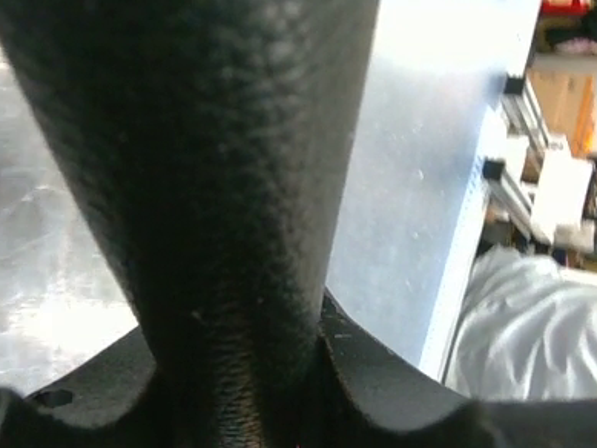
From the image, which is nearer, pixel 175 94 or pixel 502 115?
pixel 175 94

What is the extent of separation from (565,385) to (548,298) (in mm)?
149

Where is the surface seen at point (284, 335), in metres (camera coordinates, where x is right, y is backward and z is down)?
(-0.002, -0.072, 0.013)

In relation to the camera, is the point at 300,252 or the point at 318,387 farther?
the point at 318,387

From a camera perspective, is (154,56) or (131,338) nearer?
(154,56)

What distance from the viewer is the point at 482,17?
2.169ft

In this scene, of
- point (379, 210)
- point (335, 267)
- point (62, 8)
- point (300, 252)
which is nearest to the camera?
point (62, 8)

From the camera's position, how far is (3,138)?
21.6 centimetres

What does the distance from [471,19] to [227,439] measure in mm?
624

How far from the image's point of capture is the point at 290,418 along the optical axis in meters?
0.10

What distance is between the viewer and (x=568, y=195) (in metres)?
0.99

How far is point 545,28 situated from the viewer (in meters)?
4.13

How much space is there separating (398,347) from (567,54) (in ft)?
13.75

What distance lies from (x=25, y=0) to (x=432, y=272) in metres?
0.68

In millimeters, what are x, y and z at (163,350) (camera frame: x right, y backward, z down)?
(-16, -72, 15)

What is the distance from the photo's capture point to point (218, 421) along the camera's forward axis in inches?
3.40

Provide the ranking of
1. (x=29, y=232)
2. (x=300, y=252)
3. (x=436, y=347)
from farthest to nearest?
(x=436, y=347) → (x=29, y=232) → (x=300, y=252)

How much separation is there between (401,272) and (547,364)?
1.280 ft

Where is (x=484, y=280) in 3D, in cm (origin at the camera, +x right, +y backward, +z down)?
(29.7, -99.1, 9.0)

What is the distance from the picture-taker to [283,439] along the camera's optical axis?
99 millimetres

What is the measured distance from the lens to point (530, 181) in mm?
1011

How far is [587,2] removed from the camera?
150.38 inches

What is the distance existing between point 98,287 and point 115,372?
20.2 centimetres
